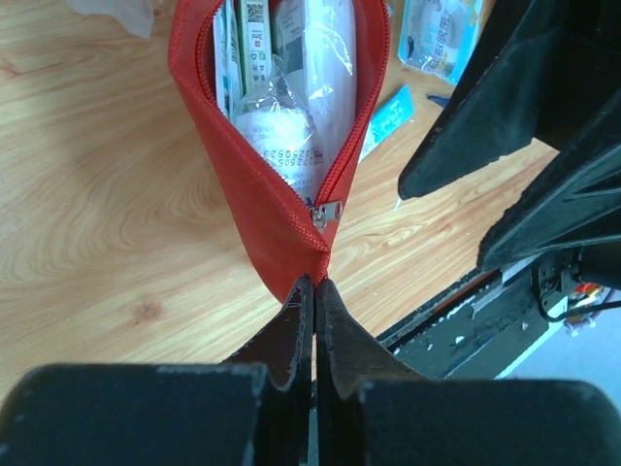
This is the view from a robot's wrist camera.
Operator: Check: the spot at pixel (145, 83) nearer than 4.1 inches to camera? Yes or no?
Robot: No.
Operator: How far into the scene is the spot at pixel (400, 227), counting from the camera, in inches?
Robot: Around 13.7 inches.
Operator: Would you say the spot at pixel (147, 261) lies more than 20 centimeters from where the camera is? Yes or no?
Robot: Yes.
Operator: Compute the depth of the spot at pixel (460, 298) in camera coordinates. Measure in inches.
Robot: About 16.3 inches.
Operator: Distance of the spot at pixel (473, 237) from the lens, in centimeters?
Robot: About 40.1 centimeters from the camera.
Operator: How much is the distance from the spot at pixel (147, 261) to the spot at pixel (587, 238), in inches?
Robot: The distance is about 8.6 inches.
